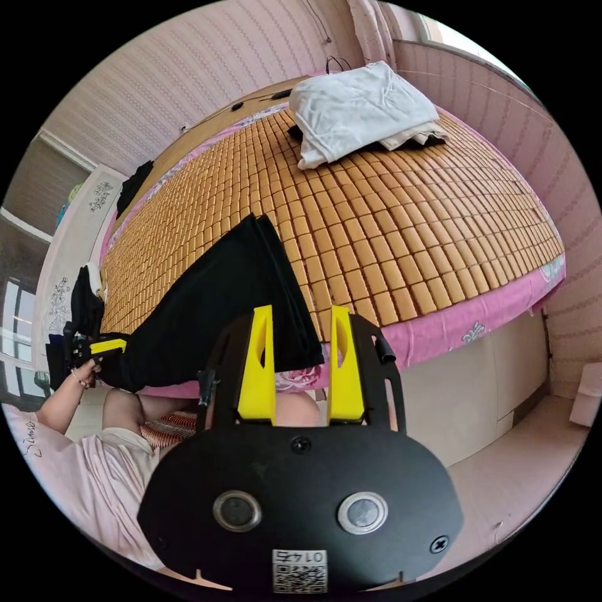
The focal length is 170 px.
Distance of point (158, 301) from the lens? 35.8 centimeters
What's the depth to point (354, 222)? 24.0 centimeters
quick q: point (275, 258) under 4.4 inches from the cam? no
